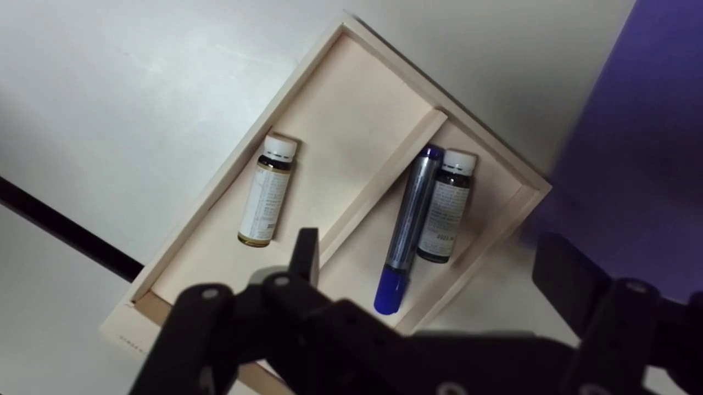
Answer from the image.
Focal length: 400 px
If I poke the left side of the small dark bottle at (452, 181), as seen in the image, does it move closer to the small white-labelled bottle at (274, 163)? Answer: No
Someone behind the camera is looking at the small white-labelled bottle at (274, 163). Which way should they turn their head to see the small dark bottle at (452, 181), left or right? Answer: Right
